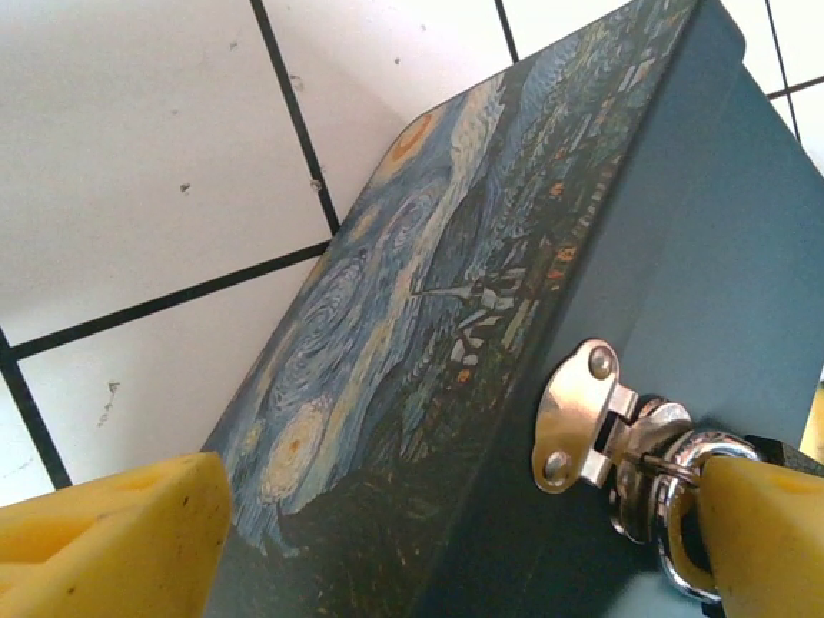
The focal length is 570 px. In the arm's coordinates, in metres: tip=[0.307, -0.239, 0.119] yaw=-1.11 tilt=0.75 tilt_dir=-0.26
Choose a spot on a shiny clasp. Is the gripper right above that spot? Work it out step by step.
Shiny clasp: pixel (580, 419)
Going straight down, the gripper lands at: (463, 484)
Offset right in the image ≈ 0.008 m
Offset up in the image ≈ 0.013 m
Image right, in the arm's axes = (cos(yaw), sin(yaw)) = (cos(-1.11), sin(-1.11)) = (0.445, -0.896)
Image up, in the arm's axes = (-sin(yaw), cos(yaw)) = (0.896, 0.445)
Move = offset right · image right + offset up · image up = 0.008 · (0.445, -0.896) + 0.013 · (0.896, 0.445) = (0.015, -0.001) m
New position = tip + move = (0.307, -0.239) + (0.015, -0.001) = (0.322, -0.240) m
Length of the move = √(0.015² + (-0.001)²) = 0.015 m
Lined up (within 0.02 m)? 0.015 < 0.02, so yes
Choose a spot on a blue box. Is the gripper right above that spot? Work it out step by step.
Blue box: pixel (472, 261)
Going straight down, the gripper lands at: (463, 484)
Offset right in the image ≈ 0.007 m
Offset up in the image ≈ 0.039 m
Image right, in the arm's axes = (cos(yaw), sin(yaw)) = (cos(-1.11), sin(-1.11)) = (0.445, -0.896)
Image up, in the arm's axes = (-sin(yaw), cos(yaw)) = (0.896, 0.445)
Move = offset right · image right + offset up · image up = 0.007 · (0.445, -0.896) + 0.039 · (0.896, 0.445) = (0.038, 0.011) m
New position = tip + move = (0.307, -0.239) + (0.038, 0.011) = (0.345, -0.228) m
Length of the move = √(0.038² + 0.011²) = 0.040 m
Lined up (within 0.02 m)? 0.040 ≥ 0.02, so no
